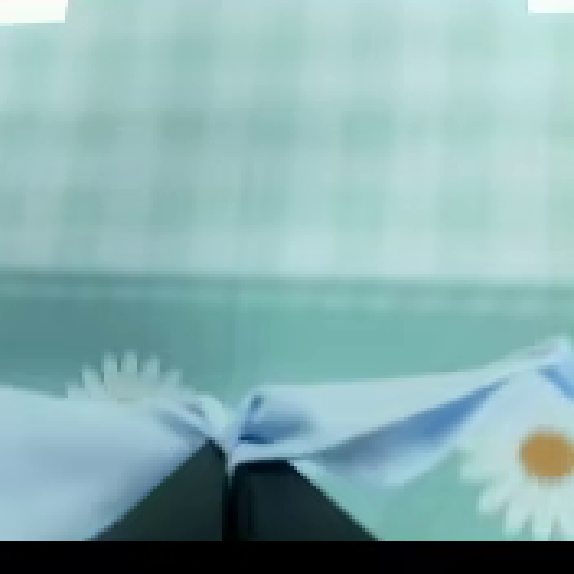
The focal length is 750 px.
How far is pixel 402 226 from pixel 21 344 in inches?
12.81

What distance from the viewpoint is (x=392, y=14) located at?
63.6cm

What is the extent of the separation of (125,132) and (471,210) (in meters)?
0.29

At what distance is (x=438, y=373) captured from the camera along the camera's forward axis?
1.813 feet

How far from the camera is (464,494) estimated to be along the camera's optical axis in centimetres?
52.8

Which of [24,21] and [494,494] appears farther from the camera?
[24,21]

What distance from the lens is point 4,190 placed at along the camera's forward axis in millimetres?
645

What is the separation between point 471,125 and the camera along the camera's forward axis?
0.60 meters

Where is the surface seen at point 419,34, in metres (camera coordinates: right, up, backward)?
(0.107, 0.206, -0.627)

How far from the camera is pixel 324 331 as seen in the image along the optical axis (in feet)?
1.87

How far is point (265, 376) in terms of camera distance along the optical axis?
571mm

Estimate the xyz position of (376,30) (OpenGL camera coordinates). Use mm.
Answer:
(73, 212, -634)

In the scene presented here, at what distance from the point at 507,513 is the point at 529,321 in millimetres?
136

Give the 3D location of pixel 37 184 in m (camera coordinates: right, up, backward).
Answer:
(-0.218, 0.090, -0.642)

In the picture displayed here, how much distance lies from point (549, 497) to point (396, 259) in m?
0.20

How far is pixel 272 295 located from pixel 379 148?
5.70 inches

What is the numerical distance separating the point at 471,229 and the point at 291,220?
13.6cm

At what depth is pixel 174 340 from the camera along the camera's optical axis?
1.938 feet

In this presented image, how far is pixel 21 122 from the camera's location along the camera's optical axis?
0.66 metres
